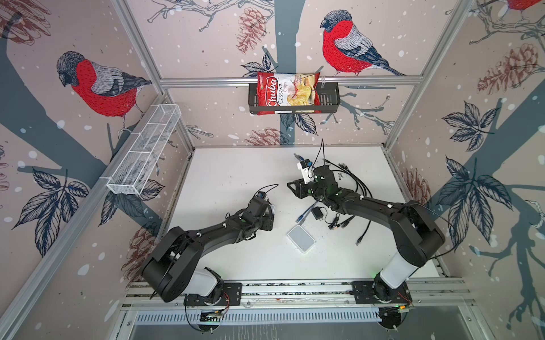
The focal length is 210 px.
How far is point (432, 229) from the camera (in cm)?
49.1
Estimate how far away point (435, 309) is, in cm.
74.6
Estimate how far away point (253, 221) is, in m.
0.700
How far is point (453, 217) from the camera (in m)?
0.808
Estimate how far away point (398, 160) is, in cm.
120.3
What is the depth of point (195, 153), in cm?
123.3
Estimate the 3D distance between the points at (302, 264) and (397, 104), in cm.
93.3
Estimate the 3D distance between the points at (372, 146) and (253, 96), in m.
0.793
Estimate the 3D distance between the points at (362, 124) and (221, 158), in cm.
84.0
